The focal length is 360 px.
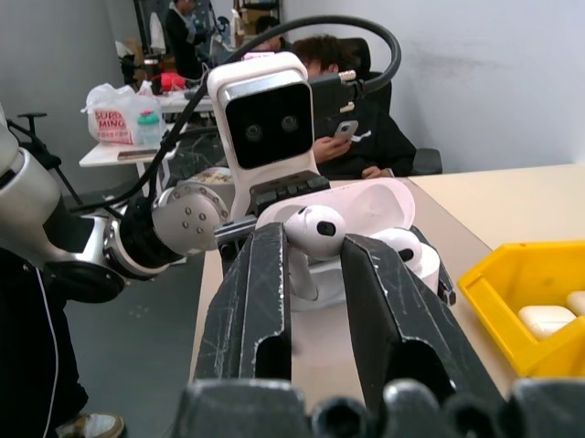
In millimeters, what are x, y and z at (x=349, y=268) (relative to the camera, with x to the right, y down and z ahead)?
(15, 12, 89)

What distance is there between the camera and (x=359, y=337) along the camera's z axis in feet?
0.25

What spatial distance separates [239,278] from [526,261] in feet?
1.20

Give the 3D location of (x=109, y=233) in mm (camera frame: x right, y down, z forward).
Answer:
(-148, 11, 296)

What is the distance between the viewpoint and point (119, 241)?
292 millimetres

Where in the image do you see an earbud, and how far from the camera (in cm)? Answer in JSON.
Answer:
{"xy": [316, 229], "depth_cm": 9.7}

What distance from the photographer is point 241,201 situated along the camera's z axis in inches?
7.26

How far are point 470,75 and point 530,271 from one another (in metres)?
0.90

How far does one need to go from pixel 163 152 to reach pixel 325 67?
94.3 cm

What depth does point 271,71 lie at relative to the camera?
0.16 metres

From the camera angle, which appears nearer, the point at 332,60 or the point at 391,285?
the point at 391,285

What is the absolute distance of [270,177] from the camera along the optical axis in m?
0.18

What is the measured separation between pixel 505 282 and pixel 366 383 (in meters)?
0.34

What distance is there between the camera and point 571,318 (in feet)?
1.07

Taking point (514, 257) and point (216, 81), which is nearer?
point (216, 81)

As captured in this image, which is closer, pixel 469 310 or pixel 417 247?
pixel 417 247

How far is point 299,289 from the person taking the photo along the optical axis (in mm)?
114

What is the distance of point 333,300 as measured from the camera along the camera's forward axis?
0.12m
